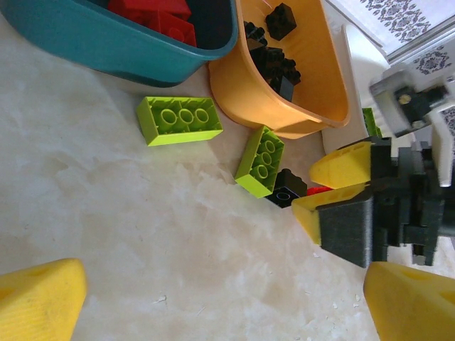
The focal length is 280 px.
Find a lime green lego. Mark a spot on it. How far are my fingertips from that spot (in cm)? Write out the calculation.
Where the fingertips would meet: at (225, 274), depth ~ 9.4 cm
Lime green lego: at (169, 120), depth ~ 21.7 cm
Forward = object depth - fingertip depth = 21.7 - 9.4 = 12.3 cm
Right of the fingertips ~ -4.2 cm
Down from the fingertips ~ -7.5 cm
Total distance = sqrt(forward**2 + right**2 + down**2) = sqrt(12.3**2 + (-4.2)**2 + (-7.5)**2) = 15.0 cm
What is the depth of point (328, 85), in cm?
33.5
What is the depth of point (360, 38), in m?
0.432
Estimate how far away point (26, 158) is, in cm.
16.3
